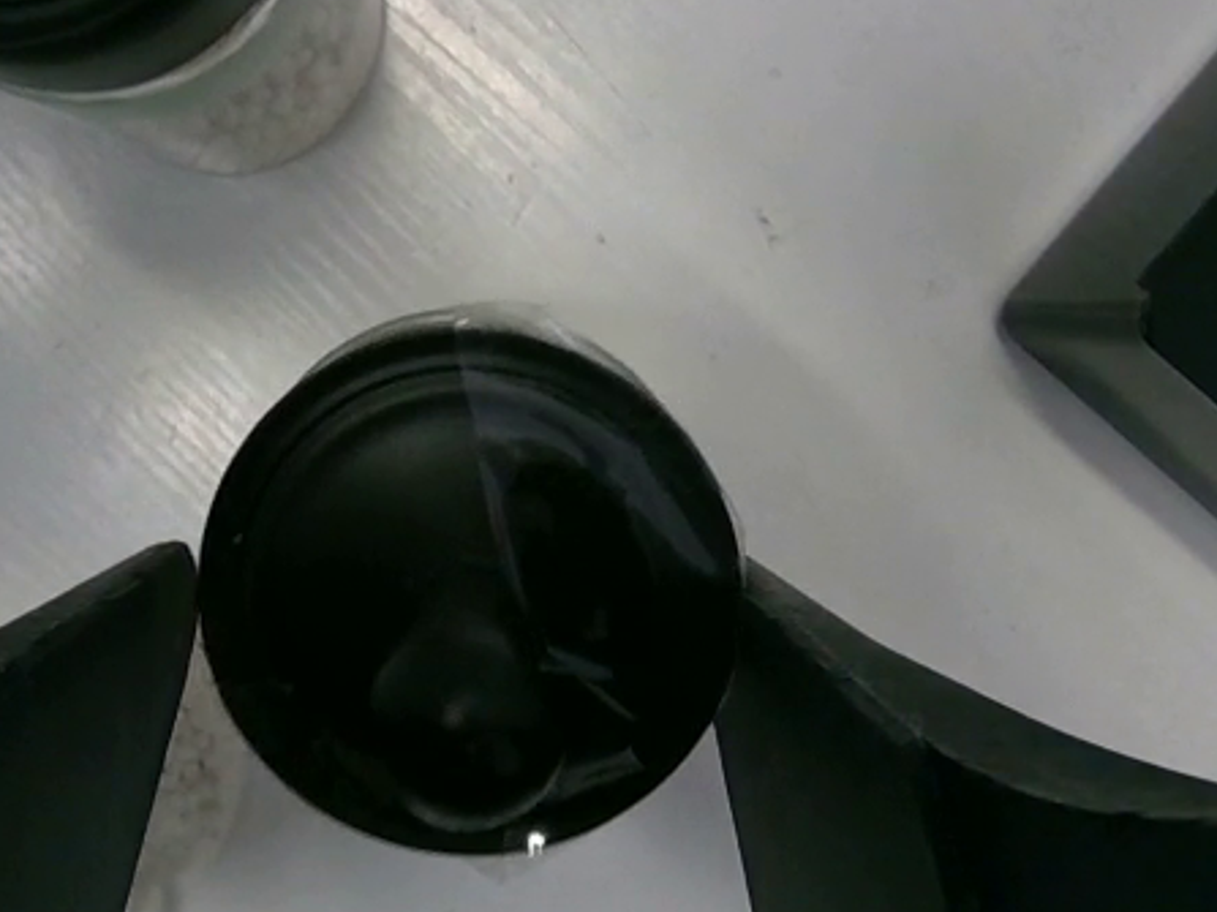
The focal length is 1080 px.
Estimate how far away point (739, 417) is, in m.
0.223
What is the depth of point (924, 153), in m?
0.216
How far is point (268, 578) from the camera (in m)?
0.120
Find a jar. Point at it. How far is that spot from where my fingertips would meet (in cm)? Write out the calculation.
Where the fingertips would meet: pixel (443, 574), depth ≈ 14.9 cm
Jar: pixel (466, 578), depth ≈ 11.6 cm
Ahead = object depth - fingertip depth = 11.6 - 14.9 = -3.3 cm
Right of the fingertips ≈ 0.4 cm
Down from the fingertips ≈ -0.4 cm
Distance = √(ahead² + right² + down²) = √((-3.3)² + 0.4² + (-0.4)²) = 3.3 cm
